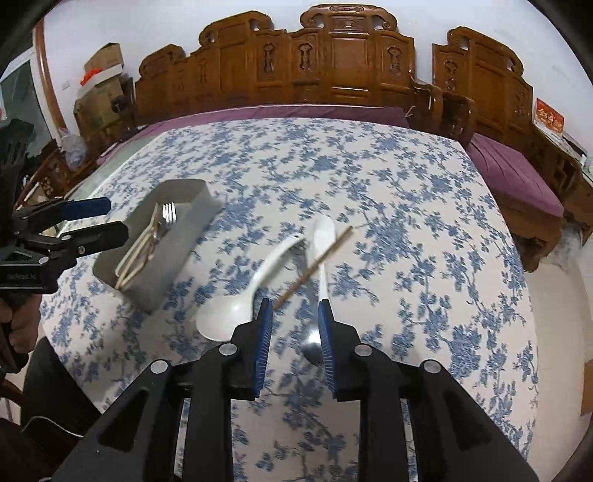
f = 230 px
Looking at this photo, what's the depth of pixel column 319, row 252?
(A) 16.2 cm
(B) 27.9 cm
(B)
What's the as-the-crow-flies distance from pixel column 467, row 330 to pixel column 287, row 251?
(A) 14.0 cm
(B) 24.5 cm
(B)
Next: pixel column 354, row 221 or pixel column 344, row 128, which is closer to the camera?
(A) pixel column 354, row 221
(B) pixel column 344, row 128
(A)
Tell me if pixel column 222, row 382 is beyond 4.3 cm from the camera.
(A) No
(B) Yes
(B)
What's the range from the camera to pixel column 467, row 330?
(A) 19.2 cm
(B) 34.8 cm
(A)
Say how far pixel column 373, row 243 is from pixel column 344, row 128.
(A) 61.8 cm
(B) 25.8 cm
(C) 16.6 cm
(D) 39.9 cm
(D)
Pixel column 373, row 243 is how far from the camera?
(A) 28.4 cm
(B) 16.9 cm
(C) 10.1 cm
(A)
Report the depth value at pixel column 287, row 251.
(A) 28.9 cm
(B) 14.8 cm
(A)
